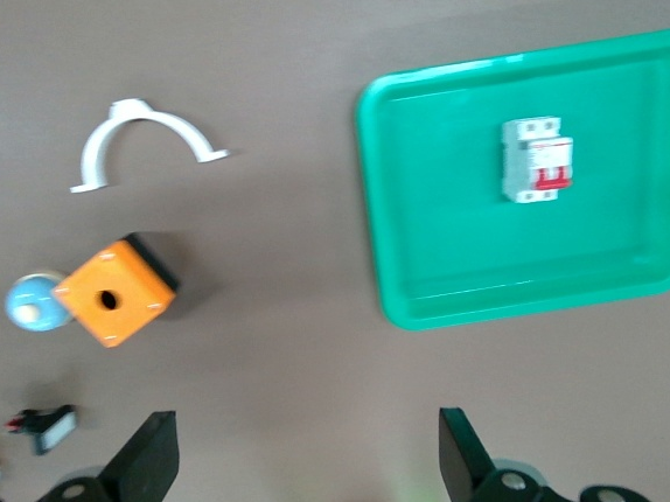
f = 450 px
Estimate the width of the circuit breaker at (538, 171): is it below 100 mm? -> Yes
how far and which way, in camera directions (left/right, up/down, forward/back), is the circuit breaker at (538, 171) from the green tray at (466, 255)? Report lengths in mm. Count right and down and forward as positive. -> (+39, -75, -90)
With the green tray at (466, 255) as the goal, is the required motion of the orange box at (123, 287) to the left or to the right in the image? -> right
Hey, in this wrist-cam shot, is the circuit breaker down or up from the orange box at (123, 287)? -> up
